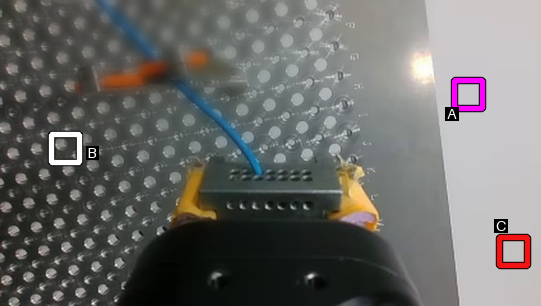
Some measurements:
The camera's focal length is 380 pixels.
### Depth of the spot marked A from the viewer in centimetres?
30.2 cm.

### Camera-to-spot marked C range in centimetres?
32.4 cm.

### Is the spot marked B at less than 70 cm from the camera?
Yes.

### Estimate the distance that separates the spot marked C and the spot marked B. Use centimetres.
37.3 cm.

